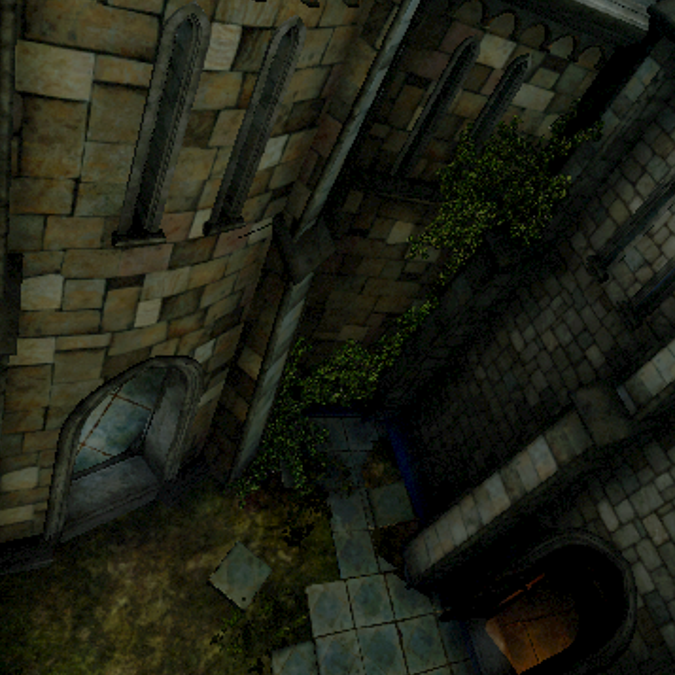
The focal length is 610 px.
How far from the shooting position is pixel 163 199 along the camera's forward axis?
6063mm

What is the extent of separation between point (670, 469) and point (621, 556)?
1499 mm

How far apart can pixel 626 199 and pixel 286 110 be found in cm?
579

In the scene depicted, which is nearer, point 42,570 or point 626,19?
point 626,19

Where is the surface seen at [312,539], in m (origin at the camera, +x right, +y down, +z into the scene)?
(-0.40, 3.57, 11.88)

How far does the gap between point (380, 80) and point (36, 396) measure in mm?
5557

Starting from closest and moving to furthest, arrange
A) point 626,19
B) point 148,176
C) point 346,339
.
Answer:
point 148,176 → point 626,19 → point 346,339

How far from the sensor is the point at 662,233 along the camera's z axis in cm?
837

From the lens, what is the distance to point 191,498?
11.7 metres

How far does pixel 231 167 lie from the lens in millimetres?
6215

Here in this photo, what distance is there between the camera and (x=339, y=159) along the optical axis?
737 cm

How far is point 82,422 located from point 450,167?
21.0ft

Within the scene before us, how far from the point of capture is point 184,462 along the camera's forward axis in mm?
11488

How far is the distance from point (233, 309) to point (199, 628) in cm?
528

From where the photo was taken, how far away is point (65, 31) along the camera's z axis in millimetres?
4379

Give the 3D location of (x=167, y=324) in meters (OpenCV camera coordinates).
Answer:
(-2.11, -0.23, 7.82)

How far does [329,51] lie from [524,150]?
501 centimetres

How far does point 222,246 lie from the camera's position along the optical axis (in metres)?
7.35

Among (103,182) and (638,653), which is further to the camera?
(638,653)

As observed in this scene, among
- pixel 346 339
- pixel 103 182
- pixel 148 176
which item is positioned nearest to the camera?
pixel 103 182

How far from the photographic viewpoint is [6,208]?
16.9ft

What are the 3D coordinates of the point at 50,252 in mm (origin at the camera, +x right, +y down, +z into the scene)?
(-2822, -888, 6127)
